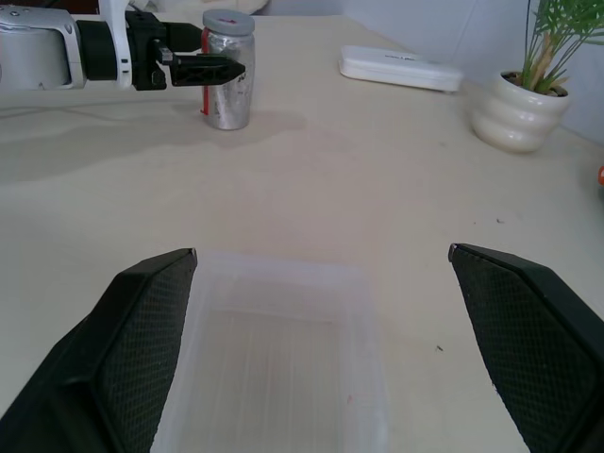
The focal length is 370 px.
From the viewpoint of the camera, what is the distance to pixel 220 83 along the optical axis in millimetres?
357

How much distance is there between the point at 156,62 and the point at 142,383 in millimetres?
327

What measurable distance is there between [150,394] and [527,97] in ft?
1.710

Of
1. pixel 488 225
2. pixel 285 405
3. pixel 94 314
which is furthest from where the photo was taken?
pixel 488 225

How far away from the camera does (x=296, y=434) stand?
0.660ft

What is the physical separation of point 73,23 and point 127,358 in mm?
325

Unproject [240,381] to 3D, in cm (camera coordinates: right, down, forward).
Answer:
(-3.3, 9.0, 21.8)

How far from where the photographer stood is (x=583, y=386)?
58 millimetres

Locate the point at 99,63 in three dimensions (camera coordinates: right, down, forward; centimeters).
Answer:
(-16.3, -13.6, 30.8)

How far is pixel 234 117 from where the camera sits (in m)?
0.412

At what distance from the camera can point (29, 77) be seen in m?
0.291

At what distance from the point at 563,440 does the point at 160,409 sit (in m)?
0.074

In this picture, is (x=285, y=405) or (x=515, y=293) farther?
(x=285, y=405)

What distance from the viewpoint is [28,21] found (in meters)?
0.275

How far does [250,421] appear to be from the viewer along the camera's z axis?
0.203 metres

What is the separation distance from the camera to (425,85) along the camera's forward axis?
61.3 cm

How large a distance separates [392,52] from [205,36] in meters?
0.398

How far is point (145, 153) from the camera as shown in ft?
1.202

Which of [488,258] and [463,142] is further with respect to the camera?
[463,142]

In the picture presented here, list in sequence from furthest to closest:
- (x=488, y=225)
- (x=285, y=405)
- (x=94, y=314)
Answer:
(x=488, y=225), (x=285, y=405), (x=94, y=314)

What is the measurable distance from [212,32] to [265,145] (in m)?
0.120

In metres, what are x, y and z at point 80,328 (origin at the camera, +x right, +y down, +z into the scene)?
(-0.036, 0.017, 0.063)

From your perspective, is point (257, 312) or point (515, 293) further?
point (257, 312)
